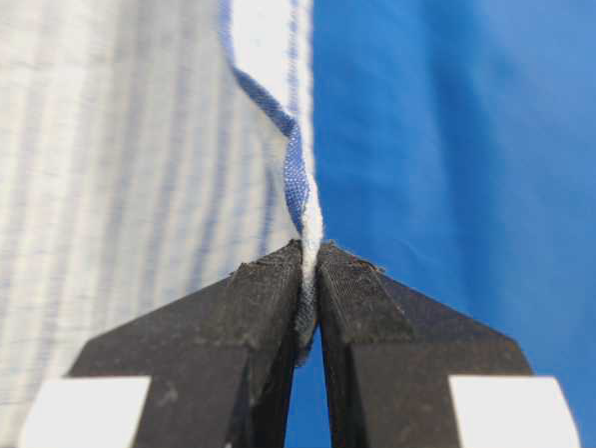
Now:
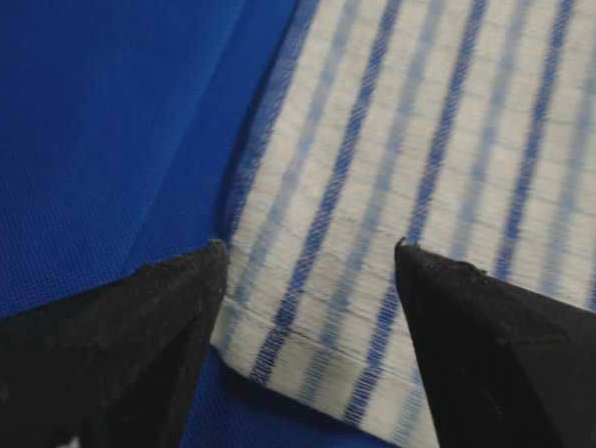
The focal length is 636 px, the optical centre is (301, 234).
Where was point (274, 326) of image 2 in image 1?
out of view
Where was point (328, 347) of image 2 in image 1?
out of view
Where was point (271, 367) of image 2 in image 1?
out of view
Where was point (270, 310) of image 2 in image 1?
out of view
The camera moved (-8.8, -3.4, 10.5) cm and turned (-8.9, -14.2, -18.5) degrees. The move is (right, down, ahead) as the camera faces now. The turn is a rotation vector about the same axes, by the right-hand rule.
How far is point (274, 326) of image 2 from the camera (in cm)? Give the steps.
Same point in image 1: out of view, so can't triangulate
Estimated depth ≈ 18.4 cm
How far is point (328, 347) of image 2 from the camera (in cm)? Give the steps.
Same point in image 1: out of view, so can't triangulate
Estimated depth ≈ 18.0 cm
